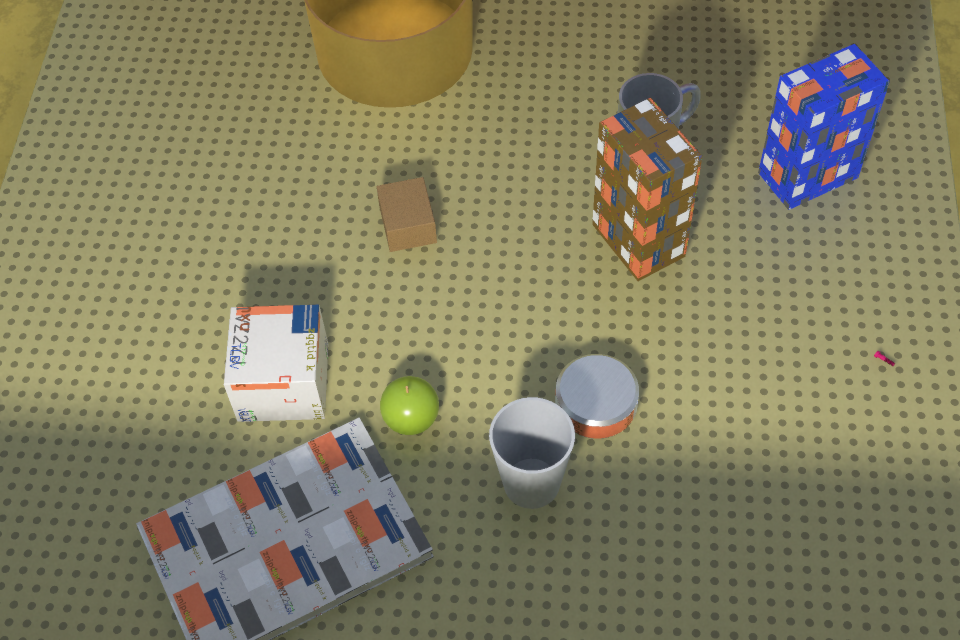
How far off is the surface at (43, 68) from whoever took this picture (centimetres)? About 170 centimeters.
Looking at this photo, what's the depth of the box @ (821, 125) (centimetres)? About 144 centimeters.
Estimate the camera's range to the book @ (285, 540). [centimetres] About 134 centimeters.
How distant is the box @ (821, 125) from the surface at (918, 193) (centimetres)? About 20 centimeters.
